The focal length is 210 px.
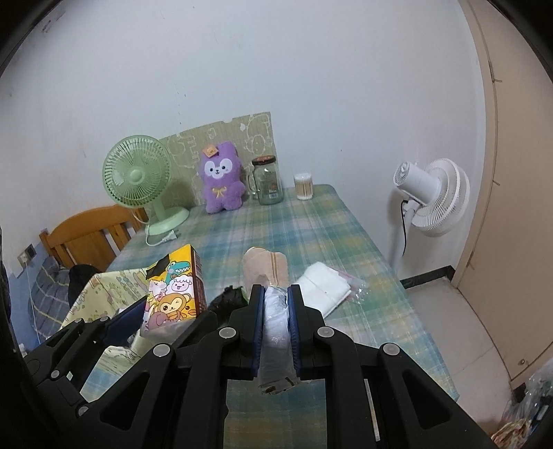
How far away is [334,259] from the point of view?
1.263 ft

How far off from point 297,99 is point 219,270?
0.564m

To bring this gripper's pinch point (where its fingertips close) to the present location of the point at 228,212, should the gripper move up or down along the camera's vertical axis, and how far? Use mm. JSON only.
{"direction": "up", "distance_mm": 116}

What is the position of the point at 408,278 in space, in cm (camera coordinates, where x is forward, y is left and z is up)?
(105.7, -78.6, -24.1)

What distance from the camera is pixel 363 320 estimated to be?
10.46 inches

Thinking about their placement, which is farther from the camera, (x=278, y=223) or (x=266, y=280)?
(x=278, y=223)

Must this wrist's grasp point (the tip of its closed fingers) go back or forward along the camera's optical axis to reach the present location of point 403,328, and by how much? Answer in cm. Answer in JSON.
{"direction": "forward", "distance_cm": 10.6}

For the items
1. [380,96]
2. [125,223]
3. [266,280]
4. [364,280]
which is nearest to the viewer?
[266,280]

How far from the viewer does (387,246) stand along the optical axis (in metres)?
0.894

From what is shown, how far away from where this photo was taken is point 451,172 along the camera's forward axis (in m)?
0.485

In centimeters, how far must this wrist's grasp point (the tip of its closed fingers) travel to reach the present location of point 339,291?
18.0

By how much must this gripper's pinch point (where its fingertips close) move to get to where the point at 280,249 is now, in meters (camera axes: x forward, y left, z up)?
(0.313, -0.011, 0.013)

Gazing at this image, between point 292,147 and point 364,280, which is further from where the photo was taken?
point 292,147

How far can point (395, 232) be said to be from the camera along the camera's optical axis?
2.808 ft

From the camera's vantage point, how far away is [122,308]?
327 mm

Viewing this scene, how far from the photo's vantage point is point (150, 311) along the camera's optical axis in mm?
126

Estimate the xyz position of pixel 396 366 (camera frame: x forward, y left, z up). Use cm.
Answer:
(5.4, -4.2, -4.4)

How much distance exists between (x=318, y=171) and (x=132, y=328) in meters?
0.708

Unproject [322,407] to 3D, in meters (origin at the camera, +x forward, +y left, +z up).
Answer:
(0.176, -0.053, -0.188)

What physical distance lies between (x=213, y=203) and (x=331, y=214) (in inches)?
14.06

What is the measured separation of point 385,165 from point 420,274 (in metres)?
0.751

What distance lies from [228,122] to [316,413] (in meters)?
0.743

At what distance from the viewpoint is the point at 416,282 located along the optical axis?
1085 millimetres

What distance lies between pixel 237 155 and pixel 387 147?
0.548 metres

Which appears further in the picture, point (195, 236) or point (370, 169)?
point (370, 169)

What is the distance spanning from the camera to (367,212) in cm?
80.1

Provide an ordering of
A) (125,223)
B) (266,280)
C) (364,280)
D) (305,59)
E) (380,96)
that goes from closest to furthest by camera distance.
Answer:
(266,280), (364,280), (305,59), (380,96), (125,223)
